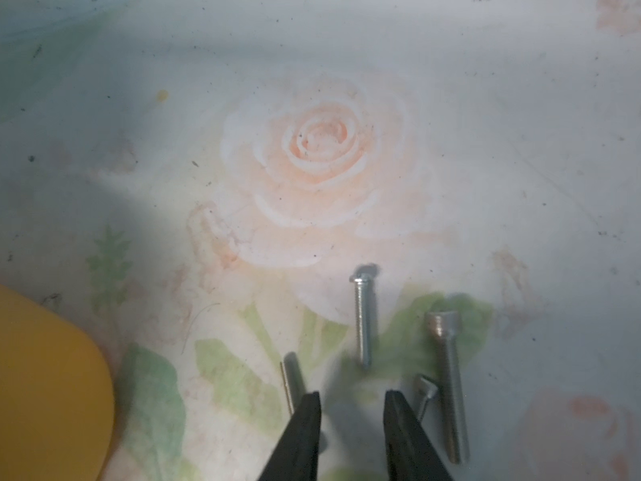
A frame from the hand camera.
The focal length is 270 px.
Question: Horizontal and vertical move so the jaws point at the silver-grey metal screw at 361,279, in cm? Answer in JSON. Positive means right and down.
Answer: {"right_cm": 0.6, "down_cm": -2.9}

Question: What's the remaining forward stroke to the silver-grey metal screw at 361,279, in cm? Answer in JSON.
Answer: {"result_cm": 3.0}

